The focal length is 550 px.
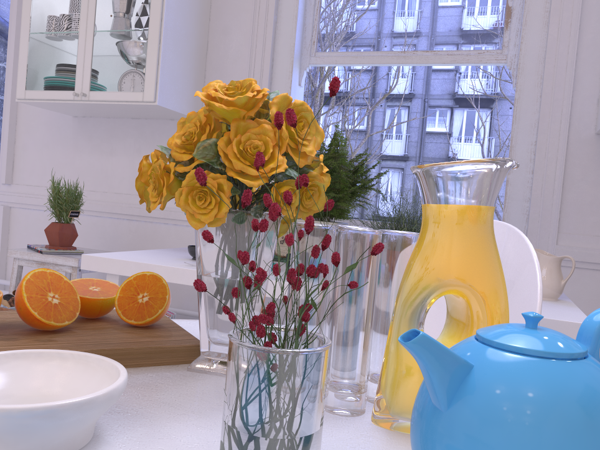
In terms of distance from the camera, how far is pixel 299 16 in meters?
2.71

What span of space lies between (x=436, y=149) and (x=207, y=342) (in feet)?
17.5

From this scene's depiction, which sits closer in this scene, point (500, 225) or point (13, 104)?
point (500, 225)

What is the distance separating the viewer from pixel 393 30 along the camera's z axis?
2.64 metres

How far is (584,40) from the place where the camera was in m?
2.23

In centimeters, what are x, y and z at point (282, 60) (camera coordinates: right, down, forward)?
(-8, -80, 270)

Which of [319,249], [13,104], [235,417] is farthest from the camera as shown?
[13,104]

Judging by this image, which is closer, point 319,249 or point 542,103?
point 319,249

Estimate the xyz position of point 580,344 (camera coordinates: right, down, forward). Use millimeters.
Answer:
(175, 74, 343)

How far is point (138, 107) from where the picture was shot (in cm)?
259

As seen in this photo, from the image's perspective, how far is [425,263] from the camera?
1.69ft

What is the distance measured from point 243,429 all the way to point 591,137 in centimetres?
226

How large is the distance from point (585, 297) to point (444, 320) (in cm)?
131

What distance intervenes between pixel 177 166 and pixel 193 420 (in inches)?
10.4

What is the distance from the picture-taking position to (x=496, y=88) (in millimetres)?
5492

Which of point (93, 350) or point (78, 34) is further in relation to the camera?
point (78, 34)

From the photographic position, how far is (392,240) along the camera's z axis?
0.58 m

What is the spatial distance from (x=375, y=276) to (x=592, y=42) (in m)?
2.14

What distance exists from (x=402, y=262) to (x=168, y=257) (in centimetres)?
147

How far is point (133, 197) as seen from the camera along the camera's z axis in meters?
2.95

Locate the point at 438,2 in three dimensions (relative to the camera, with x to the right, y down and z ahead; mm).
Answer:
(641, -1032, 2565)

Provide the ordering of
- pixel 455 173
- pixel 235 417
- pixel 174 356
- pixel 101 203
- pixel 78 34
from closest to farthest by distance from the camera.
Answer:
pixel 235 417 < pixel 455 173 < pixel 174 356 < pixel 78 34 < pixel 101 203

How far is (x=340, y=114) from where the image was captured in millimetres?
6032
